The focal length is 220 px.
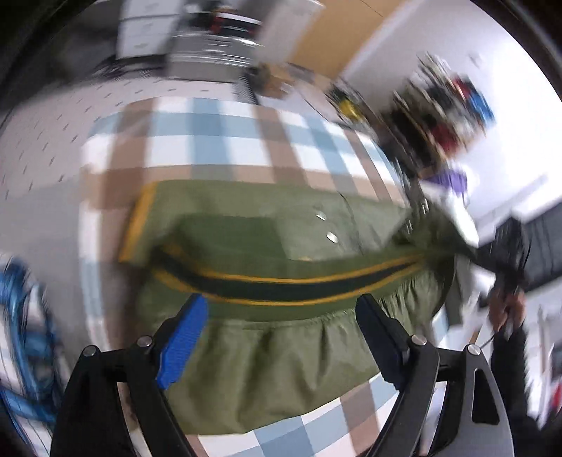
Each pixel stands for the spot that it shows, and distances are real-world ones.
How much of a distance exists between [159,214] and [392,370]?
21.6 centimetres

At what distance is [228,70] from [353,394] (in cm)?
136.6

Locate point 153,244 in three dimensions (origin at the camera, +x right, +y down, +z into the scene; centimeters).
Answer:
(-11.6, 0.6, 17.5)

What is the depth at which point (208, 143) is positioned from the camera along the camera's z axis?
0.275 m

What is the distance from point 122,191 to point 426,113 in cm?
166.4

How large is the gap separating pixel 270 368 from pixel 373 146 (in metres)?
0.580

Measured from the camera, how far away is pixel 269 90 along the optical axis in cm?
106.2

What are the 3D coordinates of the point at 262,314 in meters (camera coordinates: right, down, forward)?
(-0.016, 0.067, 0.184)

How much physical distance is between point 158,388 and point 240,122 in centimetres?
36.5

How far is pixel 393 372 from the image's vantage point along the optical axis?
61mm

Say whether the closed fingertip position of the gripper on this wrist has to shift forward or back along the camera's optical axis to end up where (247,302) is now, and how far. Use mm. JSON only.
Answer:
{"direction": "forward", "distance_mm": 50}

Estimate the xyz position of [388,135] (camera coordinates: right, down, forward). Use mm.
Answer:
(823, -777, 1379)

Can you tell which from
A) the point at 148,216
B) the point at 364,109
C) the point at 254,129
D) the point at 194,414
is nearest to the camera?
the point at 194,414

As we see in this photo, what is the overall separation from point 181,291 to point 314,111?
146.3cm

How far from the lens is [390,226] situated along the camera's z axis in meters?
0.308

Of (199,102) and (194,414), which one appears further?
(199,102)

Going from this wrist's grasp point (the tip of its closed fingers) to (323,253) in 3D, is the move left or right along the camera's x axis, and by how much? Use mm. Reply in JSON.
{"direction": "right", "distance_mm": 48}

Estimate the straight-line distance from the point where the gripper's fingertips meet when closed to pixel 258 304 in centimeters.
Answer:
6.1

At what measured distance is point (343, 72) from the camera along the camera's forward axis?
1741mm

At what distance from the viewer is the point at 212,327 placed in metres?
0.166

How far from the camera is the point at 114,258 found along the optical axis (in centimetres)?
16.4

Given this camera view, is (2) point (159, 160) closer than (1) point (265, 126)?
Yes

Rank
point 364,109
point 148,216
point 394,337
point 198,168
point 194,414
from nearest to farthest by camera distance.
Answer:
point 394,337 < point 194,414 < point 148,216 < point 198,168 < point 364,109

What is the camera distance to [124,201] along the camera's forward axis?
18.7 centimetres

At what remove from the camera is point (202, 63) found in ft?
2.663

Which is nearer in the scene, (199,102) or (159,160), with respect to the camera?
(159,160)

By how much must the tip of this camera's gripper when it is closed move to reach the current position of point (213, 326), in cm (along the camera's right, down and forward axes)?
(-5.6, 3.9, 3.6)
